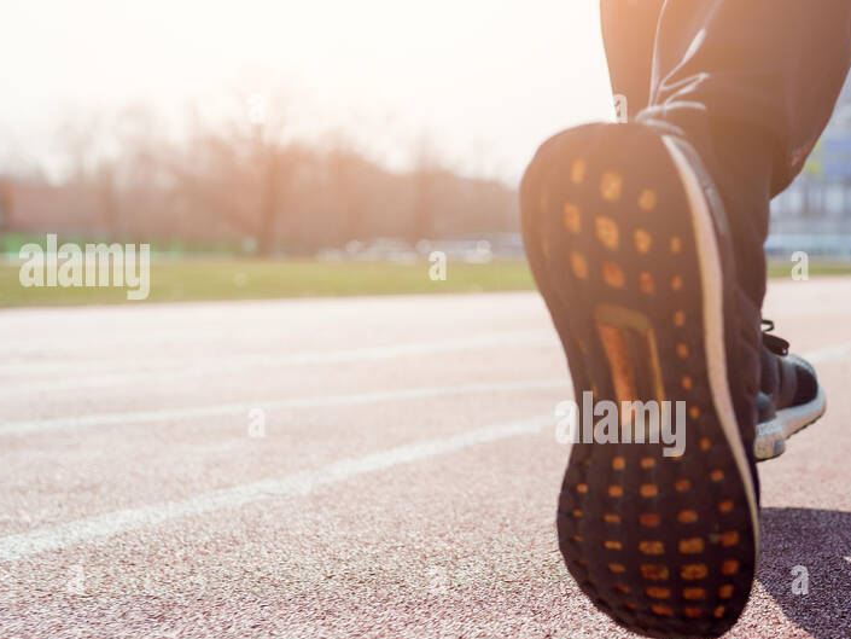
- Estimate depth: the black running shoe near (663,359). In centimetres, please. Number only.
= 88.7
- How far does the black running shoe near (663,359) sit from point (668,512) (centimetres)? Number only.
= 8.3
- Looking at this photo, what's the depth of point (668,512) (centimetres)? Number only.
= 86.6
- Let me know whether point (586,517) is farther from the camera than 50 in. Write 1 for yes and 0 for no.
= 0
